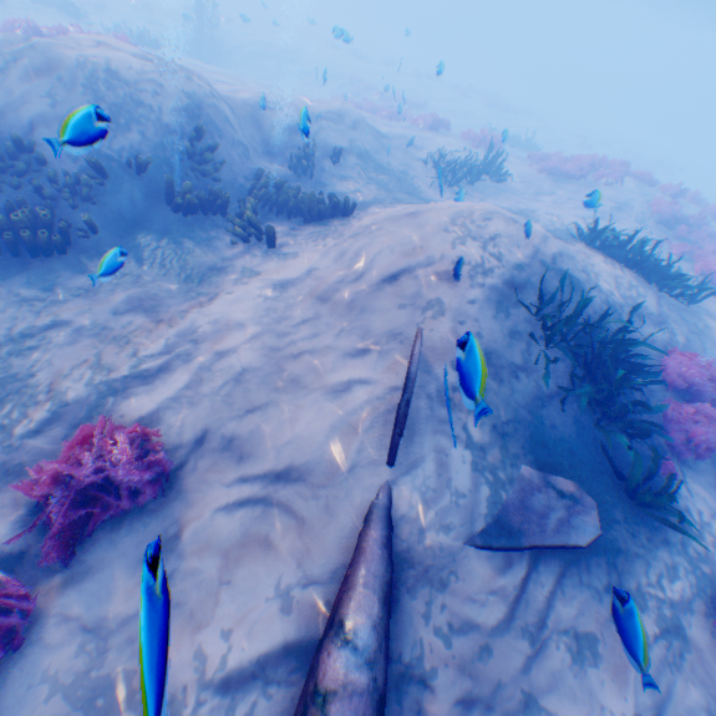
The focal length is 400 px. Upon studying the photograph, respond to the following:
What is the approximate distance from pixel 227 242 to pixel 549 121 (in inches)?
1934

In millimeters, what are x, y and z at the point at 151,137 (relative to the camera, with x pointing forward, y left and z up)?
(8529, 4534, 4850)

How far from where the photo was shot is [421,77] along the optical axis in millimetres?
39709

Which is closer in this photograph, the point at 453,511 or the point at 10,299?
the point at 453,511

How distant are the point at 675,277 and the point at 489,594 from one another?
8.58m

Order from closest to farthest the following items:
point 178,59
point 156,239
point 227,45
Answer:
point 156,239 < point 178,59 < point 227,45

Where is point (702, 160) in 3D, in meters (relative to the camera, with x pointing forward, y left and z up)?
(58.82, -51.51, 29.68)

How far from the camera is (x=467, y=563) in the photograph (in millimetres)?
4785

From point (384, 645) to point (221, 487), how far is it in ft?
8.04

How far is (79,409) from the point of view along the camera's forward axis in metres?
5.35

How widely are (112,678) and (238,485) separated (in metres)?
2.02

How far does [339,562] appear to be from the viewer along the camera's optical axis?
4597 millimetres

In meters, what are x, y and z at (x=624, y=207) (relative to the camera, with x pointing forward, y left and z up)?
(17.21, -11.61, 6.60)

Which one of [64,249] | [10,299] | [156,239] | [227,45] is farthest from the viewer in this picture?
[227,45]

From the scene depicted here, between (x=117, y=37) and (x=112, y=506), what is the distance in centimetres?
1700

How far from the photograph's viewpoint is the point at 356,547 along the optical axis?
462 cm

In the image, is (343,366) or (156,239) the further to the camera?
(156,239)

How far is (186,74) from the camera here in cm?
954

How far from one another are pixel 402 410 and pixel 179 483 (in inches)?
112

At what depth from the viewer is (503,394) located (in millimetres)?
5944

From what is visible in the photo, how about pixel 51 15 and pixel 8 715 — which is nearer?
pixel 8 715

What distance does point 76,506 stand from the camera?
4.48m

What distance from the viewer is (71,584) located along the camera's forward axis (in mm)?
4245
